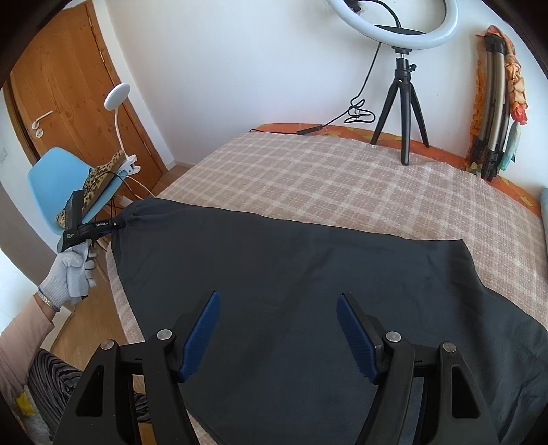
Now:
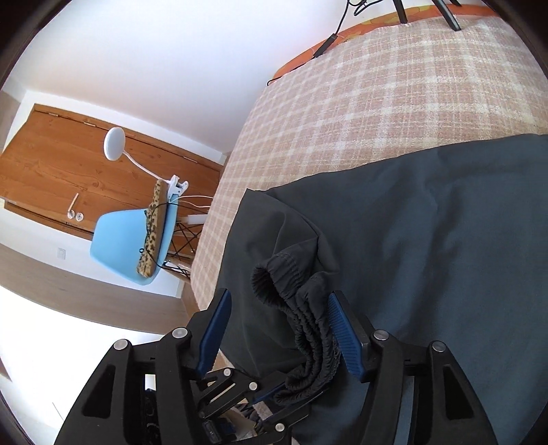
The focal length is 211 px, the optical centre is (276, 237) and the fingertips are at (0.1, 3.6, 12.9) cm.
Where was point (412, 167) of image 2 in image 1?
[309, 230]
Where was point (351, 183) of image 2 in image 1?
[269, 226]
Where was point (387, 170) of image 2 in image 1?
[295, 227]
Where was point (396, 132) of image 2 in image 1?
[313, 210]
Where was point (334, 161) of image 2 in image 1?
[267, 211]
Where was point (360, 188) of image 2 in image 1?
[275, 231]
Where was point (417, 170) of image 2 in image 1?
[312, 232]
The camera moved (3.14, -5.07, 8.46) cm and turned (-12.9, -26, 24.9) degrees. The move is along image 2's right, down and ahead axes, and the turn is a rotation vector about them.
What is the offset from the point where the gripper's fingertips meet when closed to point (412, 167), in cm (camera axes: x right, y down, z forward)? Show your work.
In image 1: (309, 230)
Lens distortion: too large to triangulate
Estimated depth ≈ 11.9 cm
Right of the camera ≈ 9.4 cm
Down from the camera ≈ -4.8 cm
From the fingertips = (right, down, depth) − fingertips = (9.4, -4.8, 11.9) − (0.1, 3.6, 12.9) = (9.3, -8.4, -1.0) cm
Between the fingers? no
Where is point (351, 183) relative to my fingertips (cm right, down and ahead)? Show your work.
In image 1: (269, 226)
Lens distortion: too large to triangulate
Estimated depth ≈ 16.2 cm
Right of the camera ≈ 6.1 cm
Down from the camera ≈ -4.4 cm
From the fingertips = (right, down, depth) − fingertips = (6.1, -4.4, 16.2) − (0.1, 3.6, 12.9) = (6.0, -8.0, 3.3) cm
Between the fingers? no
